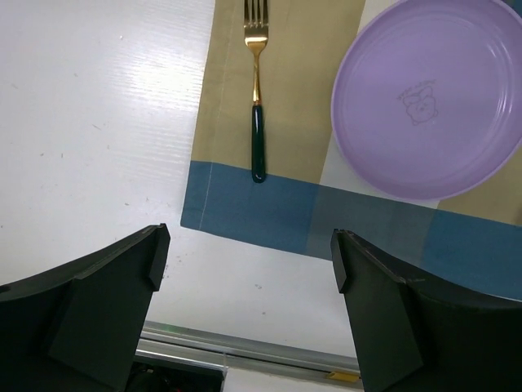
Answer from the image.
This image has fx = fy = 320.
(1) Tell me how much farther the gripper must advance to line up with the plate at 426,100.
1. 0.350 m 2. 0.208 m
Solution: 2. 0.208 m
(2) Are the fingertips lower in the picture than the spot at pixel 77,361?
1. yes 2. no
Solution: 2. no
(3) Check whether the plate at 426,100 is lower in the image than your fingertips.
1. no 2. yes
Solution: 1. no
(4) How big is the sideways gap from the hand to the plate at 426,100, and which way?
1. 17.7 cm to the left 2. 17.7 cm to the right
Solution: 2. 17.7 cm to the right
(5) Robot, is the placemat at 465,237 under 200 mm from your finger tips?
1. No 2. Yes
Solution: 1. No
